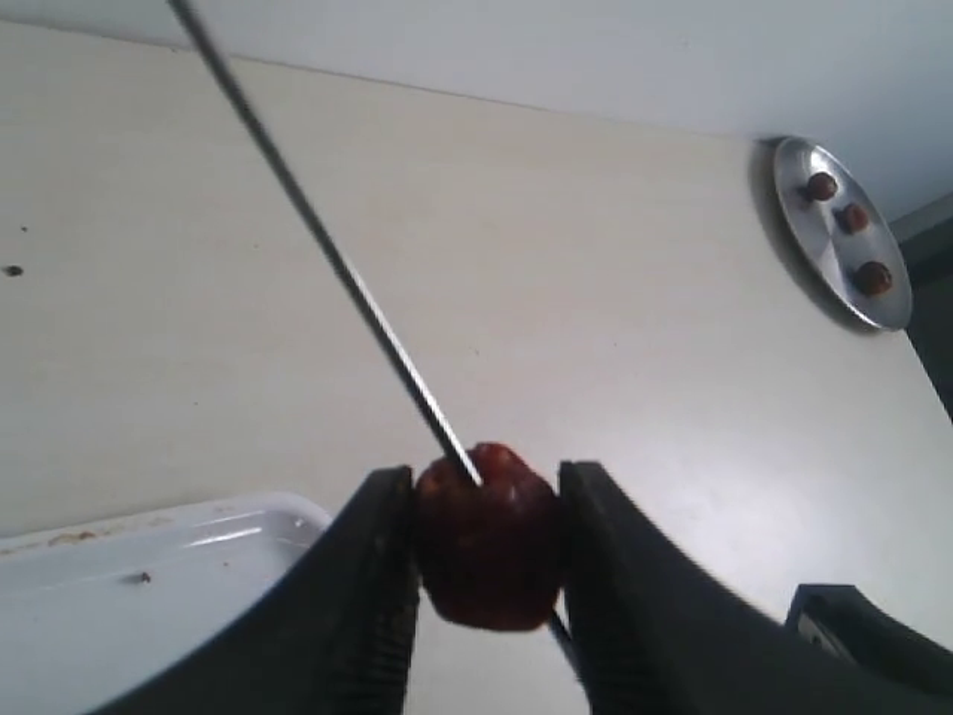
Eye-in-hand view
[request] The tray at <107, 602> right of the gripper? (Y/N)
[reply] N
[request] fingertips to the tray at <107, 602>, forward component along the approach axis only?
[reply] 8.8 centimeters from the fingertips.
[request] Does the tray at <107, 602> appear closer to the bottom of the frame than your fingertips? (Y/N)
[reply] Y.
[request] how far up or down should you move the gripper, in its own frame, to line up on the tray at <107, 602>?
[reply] Move 9.3 centimeters down.
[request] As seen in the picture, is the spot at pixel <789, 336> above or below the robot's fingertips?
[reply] The spot at pixel <789, 336> appears above the robot's fingertips in the picture.
